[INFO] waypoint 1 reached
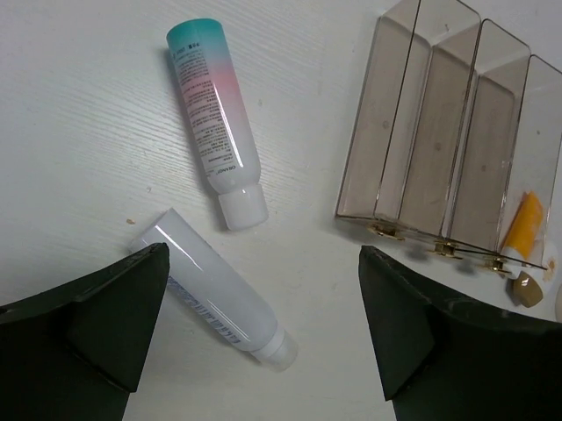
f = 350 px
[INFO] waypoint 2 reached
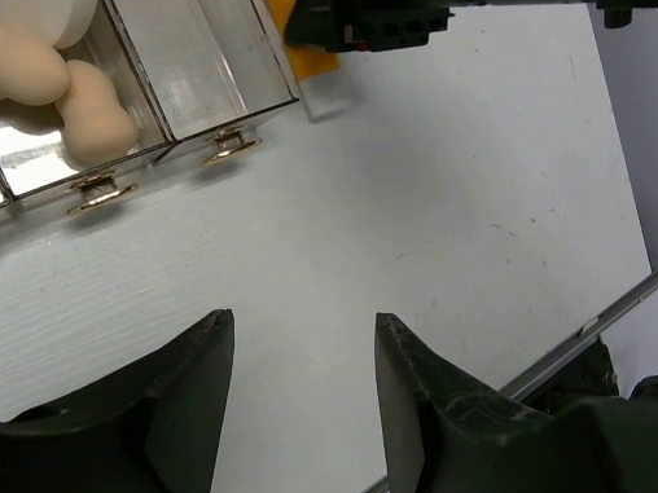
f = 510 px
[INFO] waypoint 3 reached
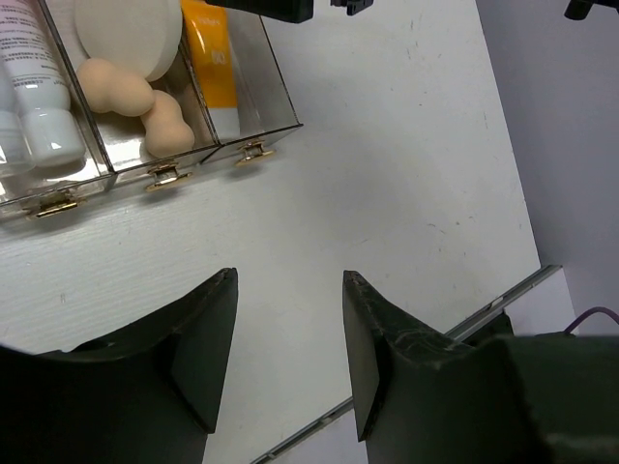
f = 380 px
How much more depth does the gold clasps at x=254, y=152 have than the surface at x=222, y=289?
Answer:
21.2 cm.
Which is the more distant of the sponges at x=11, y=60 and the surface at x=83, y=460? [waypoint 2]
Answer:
The sponges at x=11, y=60.
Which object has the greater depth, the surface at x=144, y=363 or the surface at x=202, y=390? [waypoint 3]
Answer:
The surface at x=202, y=390.
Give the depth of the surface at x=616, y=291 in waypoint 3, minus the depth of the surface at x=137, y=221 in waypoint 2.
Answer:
29.3 cm.
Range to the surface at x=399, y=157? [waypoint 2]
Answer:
41.9 cm.
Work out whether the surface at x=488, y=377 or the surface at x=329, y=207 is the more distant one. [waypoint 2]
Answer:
The surface at x=488, y=377.
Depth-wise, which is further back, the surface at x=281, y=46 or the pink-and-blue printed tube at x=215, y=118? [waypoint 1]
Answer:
The surface at x=281, y=46.
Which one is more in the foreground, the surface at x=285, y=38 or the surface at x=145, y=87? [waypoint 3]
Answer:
The surface at x=145, y=87.
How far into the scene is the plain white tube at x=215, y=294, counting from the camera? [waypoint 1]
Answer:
26.1 cm.
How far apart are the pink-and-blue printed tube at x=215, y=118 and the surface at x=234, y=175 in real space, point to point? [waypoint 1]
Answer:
4.4 cm.
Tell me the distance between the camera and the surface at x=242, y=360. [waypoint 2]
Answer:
34.2 cm.
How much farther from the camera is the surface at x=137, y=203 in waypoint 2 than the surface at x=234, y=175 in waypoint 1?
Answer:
5.0 cm.
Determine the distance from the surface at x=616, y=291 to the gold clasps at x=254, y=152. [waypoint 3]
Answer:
63.3 cm.
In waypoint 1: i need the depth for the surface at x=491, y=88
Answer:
43.0 cm.
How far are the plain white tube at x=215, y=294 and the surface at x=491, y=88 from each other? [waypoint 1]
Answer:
42.2 cm.
